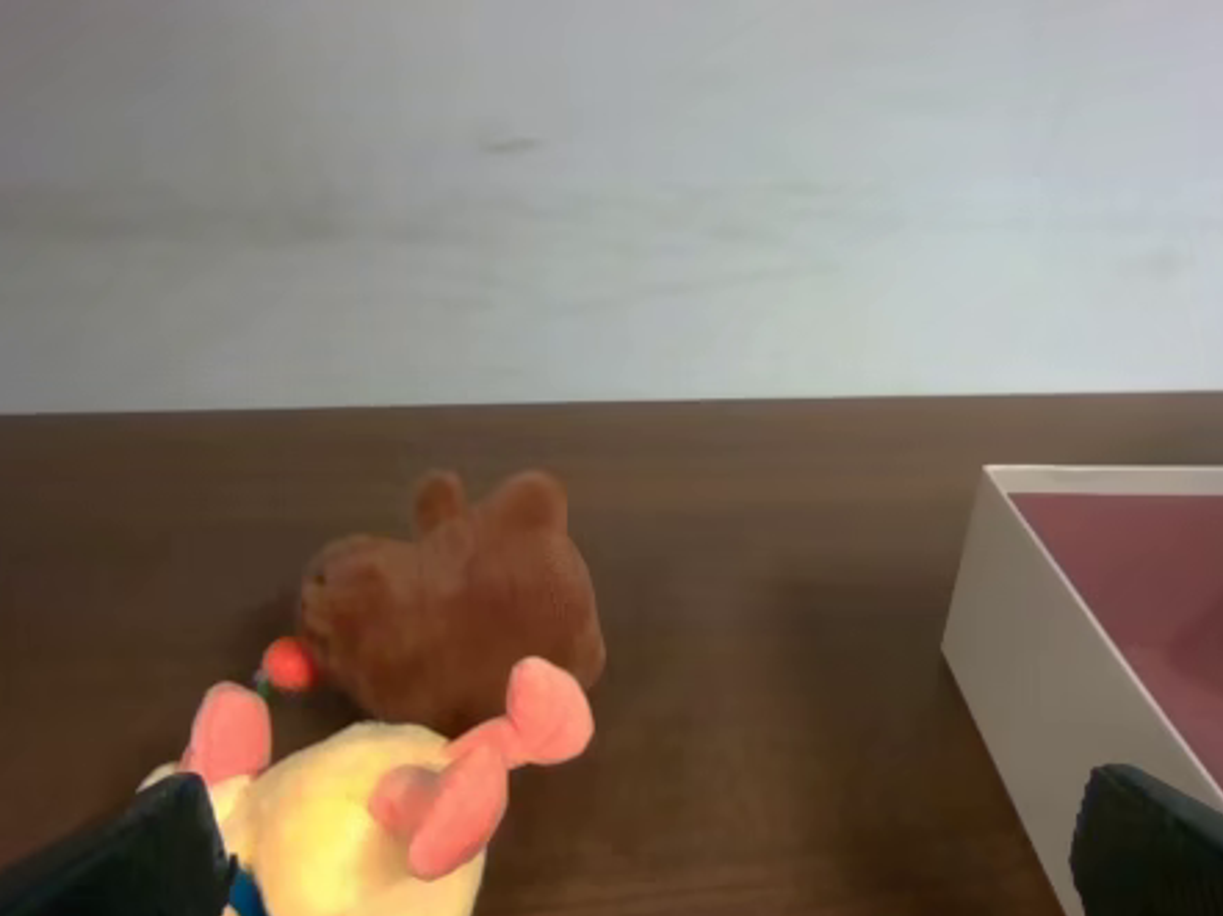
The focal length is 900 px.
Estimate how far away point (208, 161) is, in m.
0.53
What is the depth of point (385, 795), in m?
0.23
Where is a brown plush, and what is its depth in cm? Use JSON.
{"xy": [463, 599], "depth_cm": 32.4}
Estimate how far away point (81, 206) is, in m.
0.53
